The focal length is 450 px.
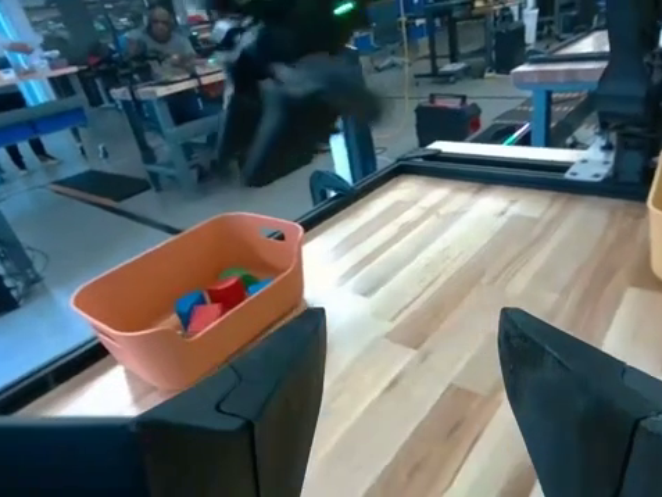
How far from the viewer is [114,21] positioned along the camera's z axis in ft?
11.954

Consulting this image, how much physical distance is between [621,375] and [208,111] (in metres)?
3.955

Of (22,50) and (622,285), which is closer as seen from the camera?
(622,285)

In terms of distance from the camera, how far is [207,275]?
54.2 cm

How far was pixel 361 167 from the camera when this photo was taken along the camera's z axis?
2400 millimetres

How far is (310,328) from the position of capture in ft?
0.304

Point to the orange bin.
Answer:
[167, 321]

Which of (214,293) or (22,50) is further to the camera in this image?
(22,50)

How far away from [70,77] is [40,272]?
1.904 metres

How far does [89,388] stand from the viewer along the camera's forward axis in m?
0.440

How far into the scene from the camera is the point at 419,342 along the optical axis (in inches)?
15.69

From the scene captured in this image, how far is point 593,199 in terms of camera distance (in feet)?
1.876

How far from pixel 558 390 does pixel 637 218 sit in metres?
0.547

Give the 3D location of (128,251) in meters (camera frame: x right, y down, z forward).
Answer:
(-1.296, 0.024, 3.033)

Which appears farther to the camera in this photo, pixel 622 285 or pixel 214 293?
pixel 214 293

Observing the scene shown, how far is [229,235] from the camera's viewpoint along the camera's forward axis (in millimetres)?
547

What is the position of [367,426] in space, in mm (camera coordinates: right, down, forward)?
(27, 132, 331)

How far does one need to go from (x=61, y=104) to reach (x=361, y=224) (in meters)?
4.274
